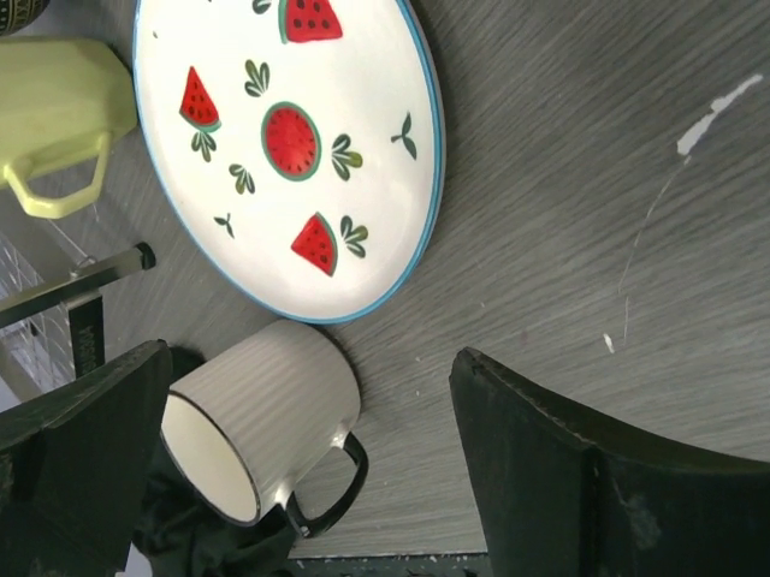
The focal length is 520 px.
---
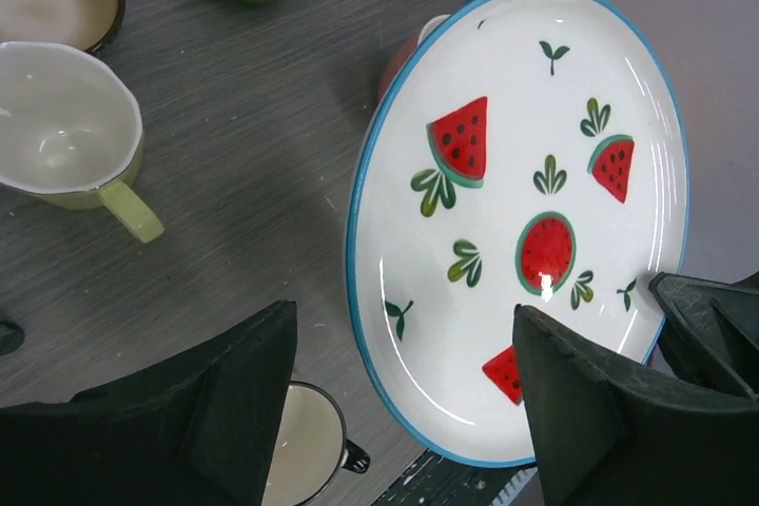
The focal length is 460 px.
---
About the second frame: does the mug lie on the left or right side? Left.
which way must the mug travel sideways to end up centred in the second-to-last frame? Right.
